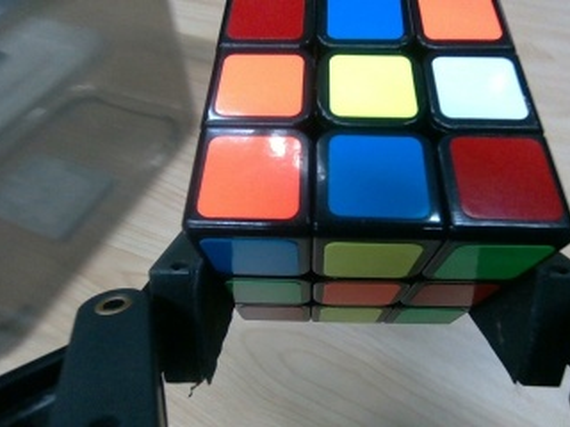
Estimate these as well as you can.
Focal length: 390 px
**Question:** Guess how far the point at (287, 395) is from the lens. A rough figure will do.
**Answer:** The point at (287, 395) appears at a camera distance of 17 cm.

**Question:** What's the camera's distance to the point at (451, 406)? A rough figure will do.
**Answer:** Looking through the camera, the point at (451, 406) is about 16 cm away.

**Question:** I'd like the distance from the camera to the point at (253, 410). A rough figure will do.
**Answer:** The camera's distance to the point at (253, 410) comes out to 17 cm.

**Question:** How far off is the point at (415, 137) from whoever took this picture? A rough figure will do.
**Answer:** The point at (415, 137) sits 7 cm from the camera.

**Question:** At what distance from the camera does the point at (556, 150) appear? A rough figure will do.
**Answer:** The camera's distance to the point at (556, 150) comes out to 23 cm.

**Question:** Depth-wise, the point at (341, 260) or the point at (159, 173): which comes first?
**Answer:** In the depth comparison of the point at (341, 260) and the point at (159, 173), the closer one is the point at (341, 260).

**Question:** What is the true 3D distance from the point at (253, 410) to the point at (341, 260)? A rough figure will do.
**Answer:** The straight-line distance between the point at (253, 410) and the point at (341, 260) is 13 cm.

